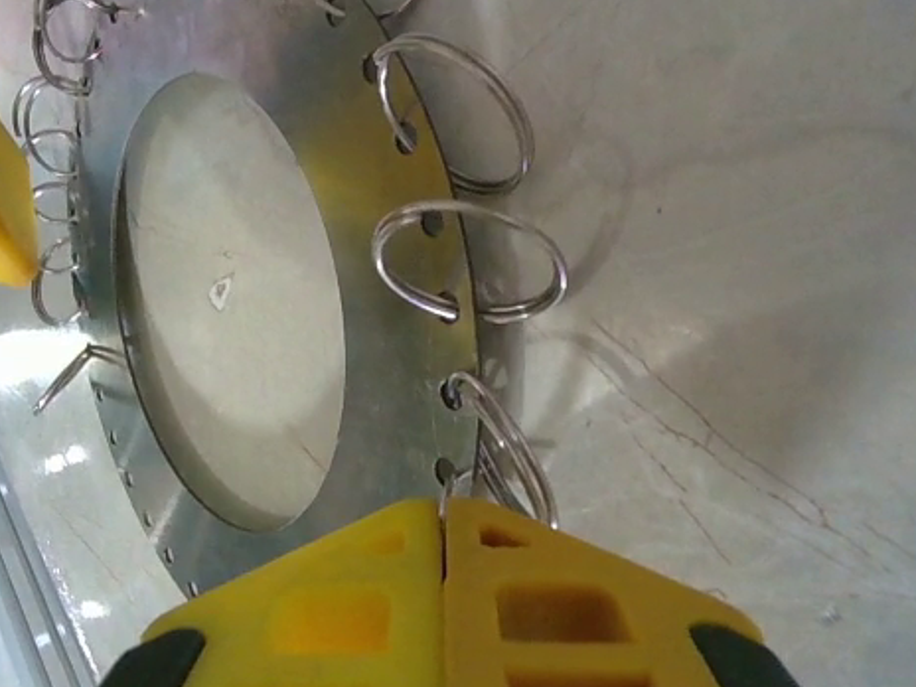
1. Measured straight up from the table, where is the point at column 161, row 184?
0.0 in
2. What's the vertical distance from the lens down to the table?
3.0 in
